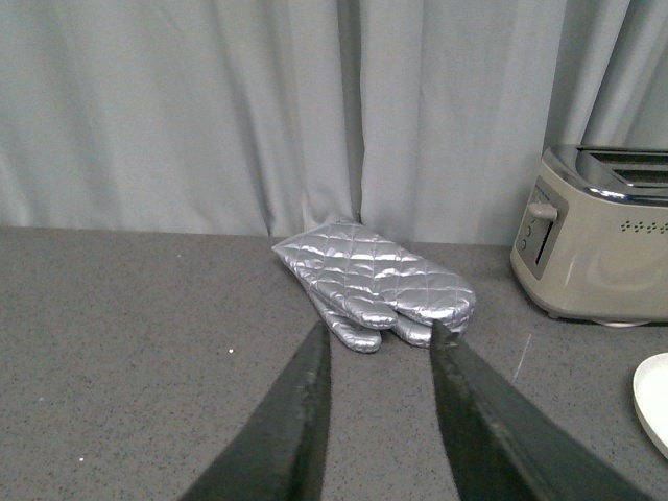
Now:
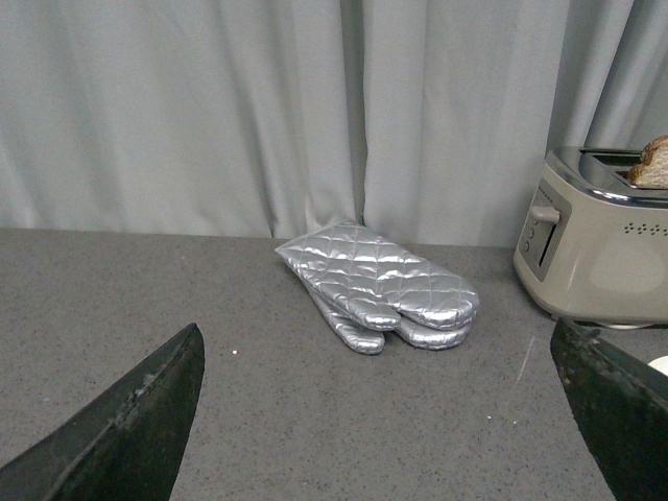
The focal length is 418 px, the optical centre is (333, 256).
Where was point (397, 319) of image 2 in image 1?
[393, 318]
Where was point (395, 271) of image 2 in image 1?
[391, 270]
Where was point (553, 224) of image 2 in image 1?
[551, 222]
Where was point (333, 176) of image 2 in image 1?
[330, 174]
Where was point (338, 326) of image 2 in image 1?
[335, 324]
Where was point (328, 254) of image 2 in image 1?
[325, 252]
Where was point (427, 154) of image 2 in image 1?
[424, 152]
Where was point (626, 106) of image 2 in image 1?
[623, 104]
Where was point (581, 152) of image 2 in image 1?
[578, 150]
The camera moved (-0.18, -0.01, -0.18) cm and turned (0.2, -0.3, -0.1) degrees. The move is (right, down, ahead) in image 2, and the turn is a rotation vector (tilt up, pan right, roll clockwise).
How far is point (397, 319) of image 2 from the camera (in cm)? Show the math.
In image 1: (393, 318)
Lens distortion: small
Corrected for the turn = (393, 318) rotated by (-0.2, 0.3, 0.1) degrees = (395, 320)
Shift in x = 395 − 397 = -2 px, too small to triangulate
Estimated depth ≈ 46.6 cm
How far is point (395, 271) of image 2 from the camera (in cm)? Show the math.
In image 1: (391, 270)
Lens distortion: small
Corrected for the turn = (391, 270) rotated by (-0.2, 0.3, 0.1) degrees = (393, 272)
Shift in x = 393 − 395 = -2 px, too small to triangulate
Estimated depth ≈ 56.5 cm
